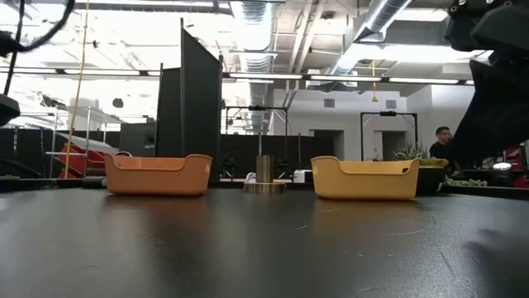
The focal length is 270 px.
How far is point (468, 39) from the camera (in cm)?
17.0
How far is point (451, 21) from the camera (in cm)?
23.8
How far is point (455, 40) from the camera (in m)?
0.256
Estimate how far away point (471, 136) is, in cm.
21.1
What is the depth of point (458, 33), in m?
0.233
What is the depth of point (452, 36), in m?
0.246
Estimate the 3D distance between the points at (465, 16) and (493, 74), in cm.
6.7
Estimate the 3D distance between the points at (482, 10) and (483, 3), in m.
0.056
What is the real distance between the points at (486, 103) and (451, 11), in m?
0.087
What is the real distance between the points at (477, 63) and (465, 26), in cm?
6.2
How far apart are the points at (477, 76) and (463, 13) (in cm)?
5.7
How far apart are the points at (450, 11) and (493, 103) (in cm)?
9.0
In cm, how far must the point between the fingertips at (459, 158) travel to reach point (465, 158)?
2.5
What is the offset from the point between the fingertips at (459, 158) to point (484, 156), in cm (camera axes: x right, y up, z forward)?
2.8, 0.2, 0.7
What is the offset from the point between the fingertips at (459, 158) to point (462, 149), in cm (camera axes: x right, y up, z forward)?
-1.8, 0.8, -2.8
